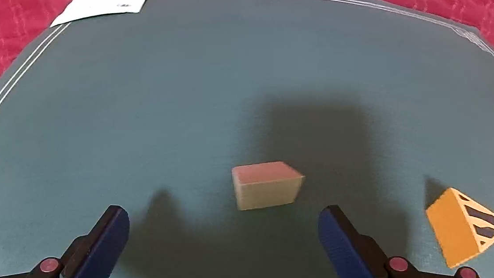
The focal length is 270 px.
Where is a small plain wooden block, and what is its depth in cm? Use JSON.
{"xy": [259, 184], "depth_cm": 13.1}
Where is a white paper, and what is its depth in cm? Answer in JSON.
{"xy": [117, 0], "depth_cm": 34.4}
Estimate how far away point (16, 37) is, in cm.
45.3
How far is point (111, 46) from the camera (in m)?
0.265
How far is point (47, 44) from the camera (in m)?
0.285
